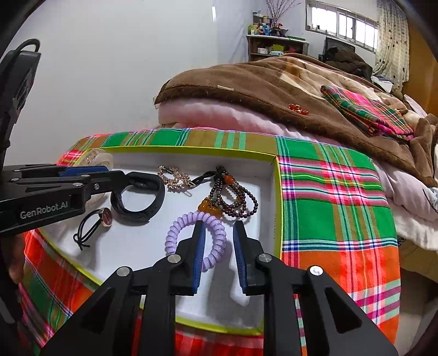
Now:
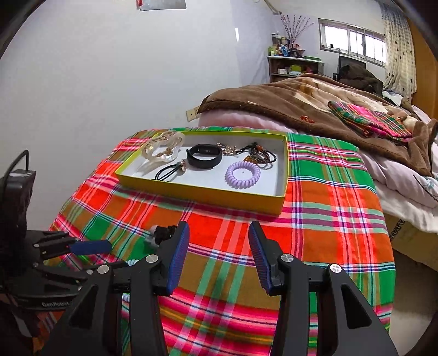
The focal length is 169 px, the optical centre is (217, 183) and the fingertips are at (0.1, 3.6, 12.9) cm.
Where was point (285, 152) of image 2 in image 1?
[275, 181]
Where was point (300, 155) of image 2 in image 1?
[299, 187]
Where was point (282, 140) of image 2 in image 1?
[268, 163]
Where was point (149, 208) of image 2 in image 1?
[76, 284]
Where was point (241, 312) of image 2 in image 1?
out of view
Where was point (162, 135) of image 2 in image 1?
[86, 156]
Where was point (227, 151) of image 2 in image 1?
[174, 182]
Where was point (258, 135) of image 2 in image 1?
[226, 154]
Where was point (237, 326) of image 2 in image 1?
out of view
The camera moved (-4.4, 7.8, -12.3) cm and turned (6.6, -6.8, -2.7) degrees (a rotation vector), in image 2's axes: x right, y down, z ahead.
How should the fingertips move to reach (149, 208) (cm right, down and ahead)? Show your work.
Same point in image 1: (76, 284)
Lens distortion: too large to triangulate
Depth: about 23.3 cm
Right of the camera: about -9.9 cm
Down from the camera: about 3.6 cm
From the fingertips = (right, down, depth) - fingertips = (-9.9, 3.6, 23.3) - (0.1, 3.6, 12.9) = (-10.0, 0.0, 10.4) cm
Between the fingers? no
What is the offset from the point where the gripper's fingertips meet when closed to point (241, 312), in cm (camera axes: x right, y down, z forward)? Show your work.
Same point in image 1: out of view, so can't triangulate
Depth: about 12.1 cm
Right of the camera: about 2.2 cm
Down from the camera: about 11.8 cm
From the fingertips = (right, down, depth) - fingertips = (2.2, 11.8, 12.1) - (0.1, 3.6, 12.9) = (2.1, 8.2, -0.8) cm
Between the fingers? no
